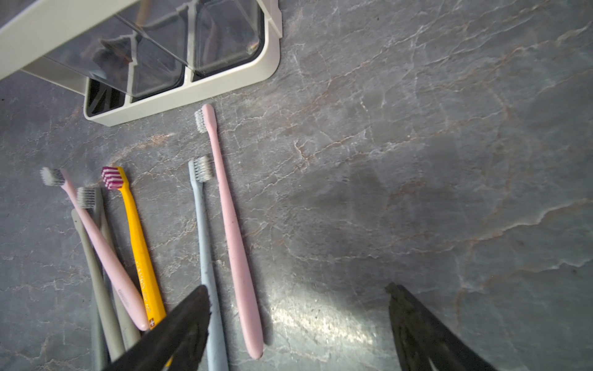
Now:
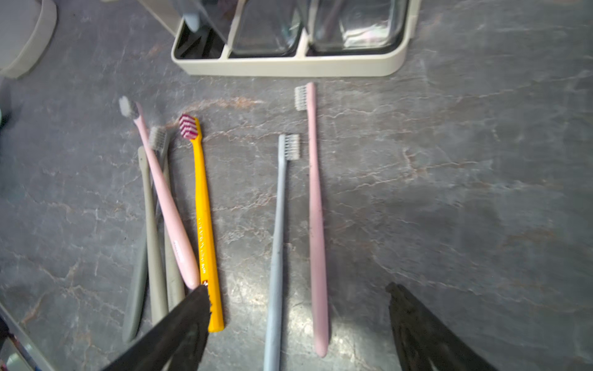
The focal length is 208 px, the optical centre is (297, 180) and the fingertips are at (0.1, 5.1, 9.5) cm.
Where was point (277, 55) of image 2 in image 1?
[169, 88]
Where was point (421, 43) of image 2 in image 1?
[290, 39]
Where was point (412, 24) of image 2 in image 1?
[270, 26]
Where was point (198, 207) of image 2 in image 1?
[135, 251]
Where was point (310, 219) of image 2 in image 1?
[225, 232]
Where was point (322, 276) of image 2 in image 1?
[245, 281]
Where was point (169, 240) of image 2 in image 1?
[115, 290]
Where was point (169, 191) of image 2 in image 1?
[109, 243]
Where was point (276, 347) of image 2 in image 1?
[220, 362]
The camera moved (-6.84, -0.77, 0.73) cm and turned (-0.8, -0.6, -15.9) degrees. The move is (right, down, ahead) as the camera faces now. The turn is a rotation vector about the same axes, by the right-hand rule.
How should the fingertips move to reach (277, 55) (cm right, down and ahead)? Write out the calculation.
In image 1: (169, 88)
Lens distortion: small
Without the rotation = (169, 88) rotated by (0.8, 0.6, 15.9) degrees = (201, 54)
Shift in x = 201 - 277 = -76 px
Pixels from centre = 201 - 297 = -96 px
Depth = (focal length * move right - pixels from centre * move ahead) / shift = (208 * (-6.84) - (-96) * 0.73) / (-76) = (-1422.72 - (-70.08)) / (-76) = -1352.64 / (-76) = 17.8 cm
Right of the camera ≈ -1.7 cm
Down from the camera ≈ -9.9 cm
Offset = (right, down, depth) - fingertips = (-1.7, -9.9, 17.8) - (0.1, 5.1, 9.5) = (-1.8, -15.0, 8.3) cm
If I closed now, would that point be between the fingertips? no
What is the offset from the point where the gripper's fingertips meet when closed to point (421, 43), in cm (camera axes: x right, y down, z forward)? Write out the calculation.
In image 1: (290, 39)
Lens distortion: small
Without the rotation = (290, 39) rotated by (0.8, 0.6, 15.9) degrees = (332, 38)
Shift in x = 332 - 421 = -89 px
Pixels from centre = 332 - 297 = 35 px
Depth = (focal length * move right - pixels from centre * move ahead) / shift = (208 * (-6.84) - 35 * 0.73) / (-89) = (-1422.72 - 25.55) / (-89) = -1448.27 / (-89) = 16.3 cm
Right of the camera ≈ 9.7 cm
Down from the camera ≈ -10.0 cm
Offset = (right, down, depth) - fingertips = (9.7, -10.0, 16.3) - (0.1, 5.1, 9.5) = (9.6, -15.1, 6.8) cm
If I closed now, would that point be between the fingertips? no
